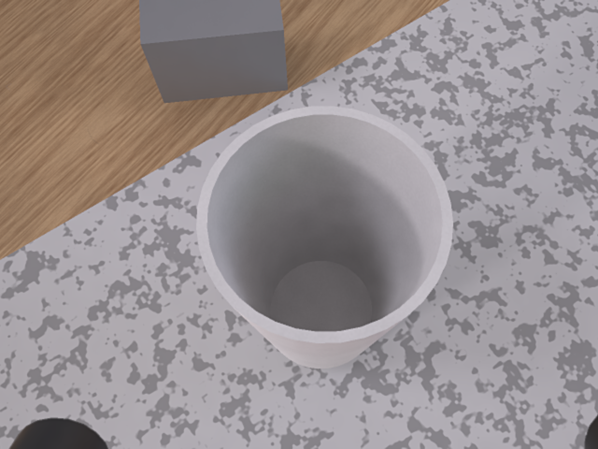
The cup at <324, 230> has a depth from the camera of 25.4cm.
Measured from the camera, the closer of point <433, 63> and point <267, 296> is point <267, 296>.
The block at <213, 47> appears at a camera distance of 28.3cm.
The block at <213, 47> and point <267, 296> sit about 11.6cm from each other.
